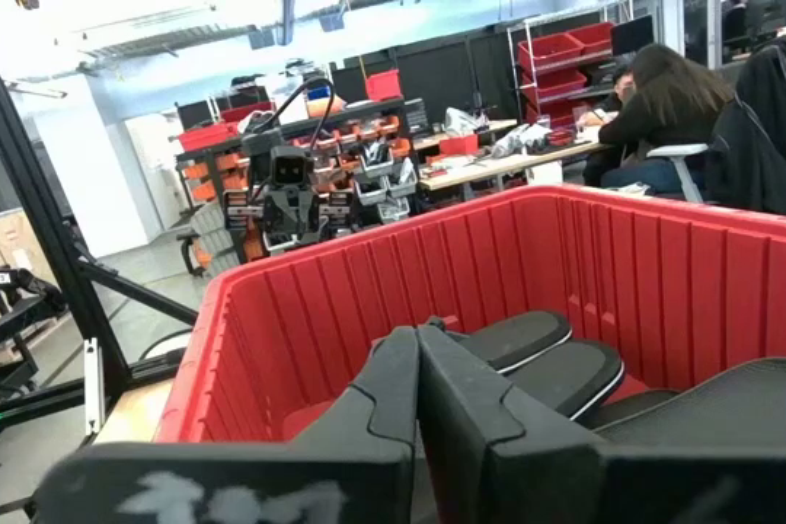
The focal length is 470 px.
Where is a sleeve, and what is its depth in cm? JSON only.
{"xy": [632, 125], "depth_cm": 233.7}
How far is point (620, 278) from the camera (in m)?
0.487
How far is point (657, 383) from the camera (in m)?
0.473
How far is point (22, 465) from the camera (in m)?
2.363
